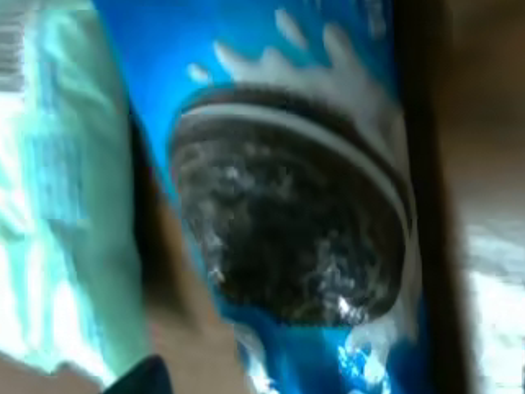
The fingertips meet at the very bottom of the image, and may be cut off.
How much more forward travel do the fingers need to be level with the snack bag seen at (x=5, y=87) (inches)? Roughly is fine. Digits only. 2
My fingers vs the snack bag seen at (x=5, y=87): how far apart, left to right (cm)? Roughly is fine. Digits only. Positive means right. -8
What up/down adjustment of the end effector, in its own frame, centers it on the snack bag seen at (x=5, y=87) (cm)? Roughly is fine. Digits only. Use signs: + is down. -4
